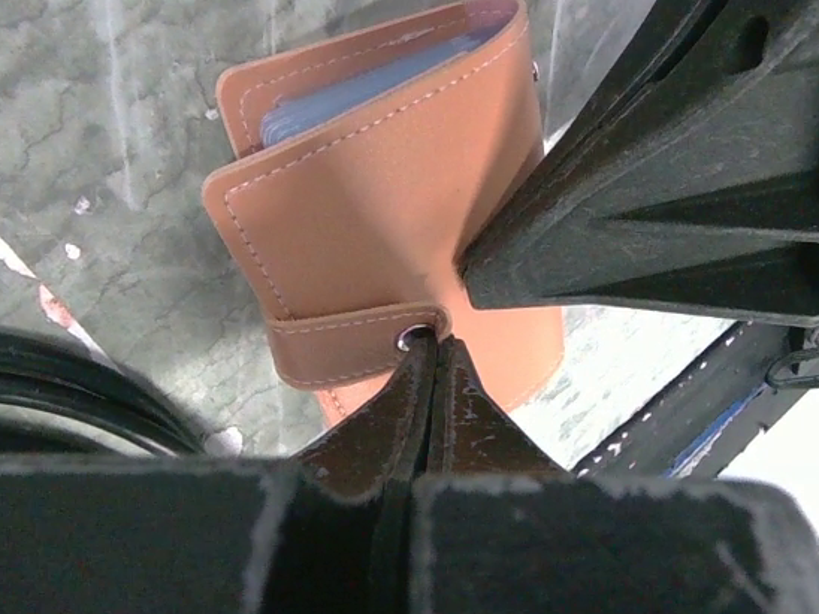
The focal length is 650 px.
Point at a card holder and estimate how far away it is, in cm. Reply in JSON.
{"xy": [381, 209], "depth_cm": 13.2}
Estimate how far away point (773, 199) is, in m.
0.128
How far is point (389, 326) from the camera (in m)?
0.143
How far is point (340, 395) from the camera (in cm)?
15.6
